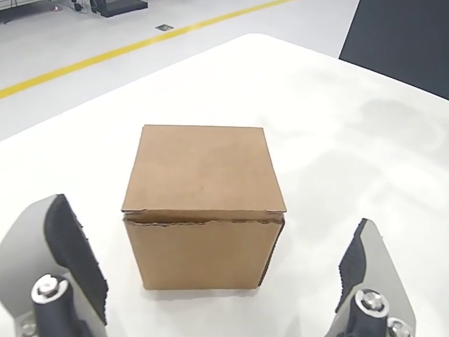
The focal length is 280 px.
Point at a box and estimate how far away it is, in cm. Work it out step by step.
Position in the image: (203, 209)
Edges: (122, 207), (285, 207)
Span in pixels = 285 − 122 = 163 px
Physical span ≈ 8.0 cm
Depth = focal length × physical span ÷ span in pixels = 280 × 8.0 ÷ 163 = 13.7 cm
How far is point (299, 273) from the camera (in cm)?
21.3
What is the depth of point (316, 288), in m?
0.206
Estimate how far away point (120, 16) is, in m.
2.464
